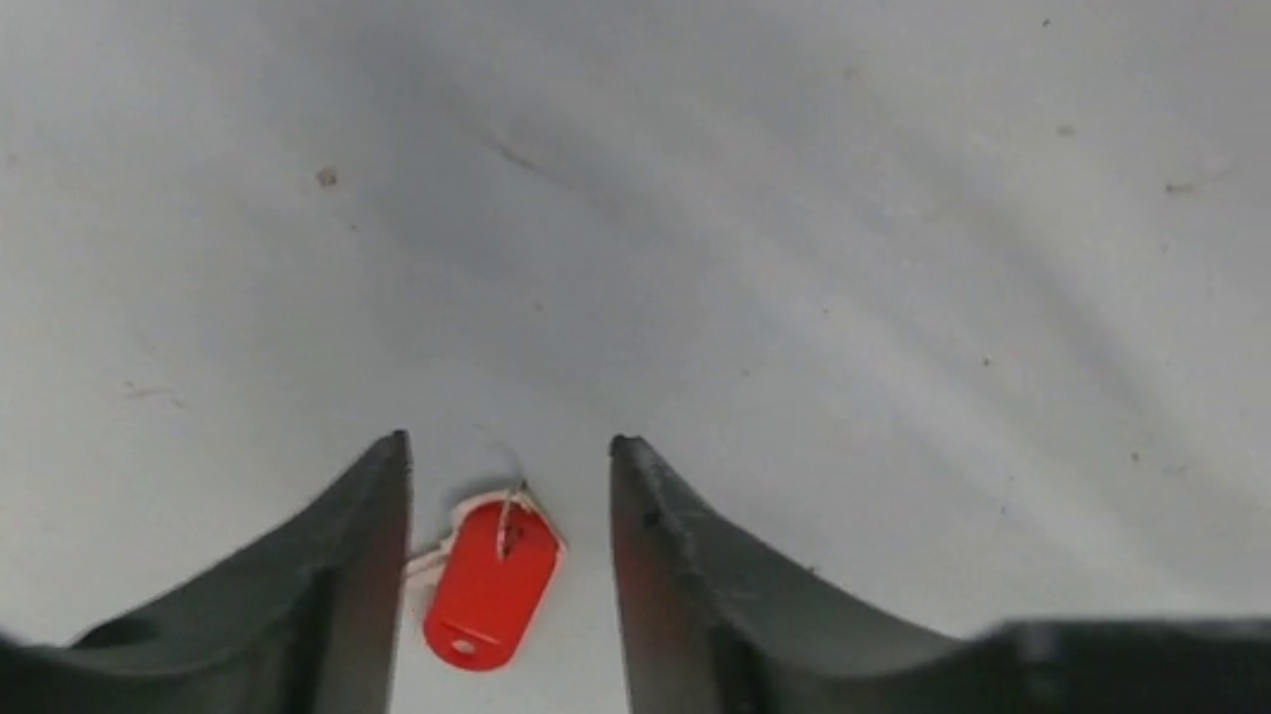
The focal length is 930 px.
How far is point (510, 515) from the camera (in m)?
0.20
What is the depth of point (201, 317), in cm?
19.5
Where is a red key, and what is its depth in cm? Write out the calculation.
Position in the image: (491, 593)
Opposite edges: (428, 546), (541, 602)
Size in the image = √((541 − 428)² + (602 − 546)²) = 126 px
Physical size ≈ 2.8 cm
Distance = focal length × physical size ÷ size in the image = 930 × 2.8 ÷ 126 = 20.7 cm
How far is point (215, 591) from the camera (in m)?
0.09
